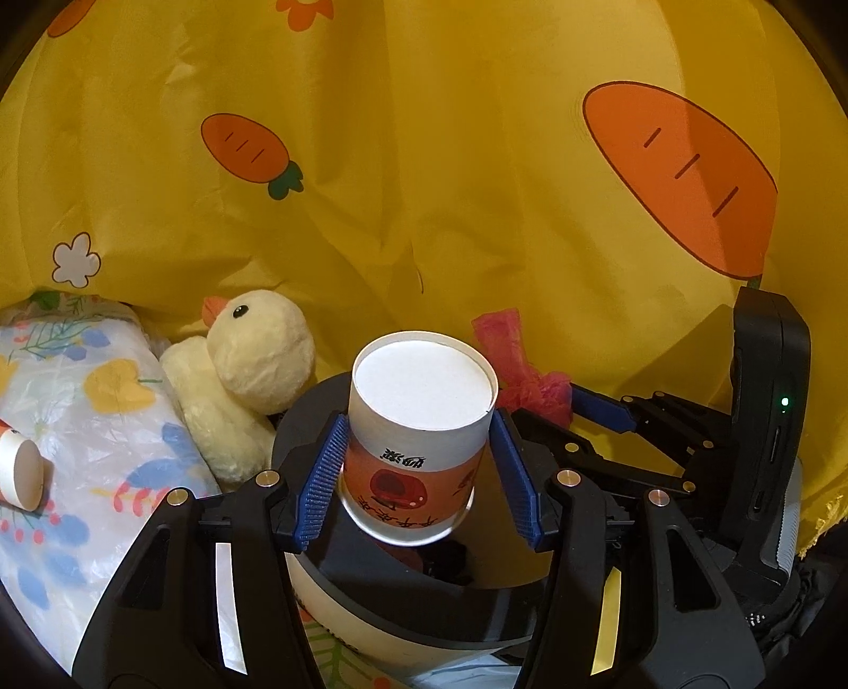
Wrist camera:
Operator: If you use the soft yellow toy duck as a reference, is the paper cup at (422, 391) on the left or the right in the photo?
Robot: Right.
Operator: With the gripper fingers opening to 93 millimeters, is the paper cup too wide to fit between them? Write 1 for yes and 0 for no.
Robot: 0
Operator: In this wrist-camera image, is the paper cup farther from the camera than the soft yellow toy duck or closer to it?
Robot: Closer.
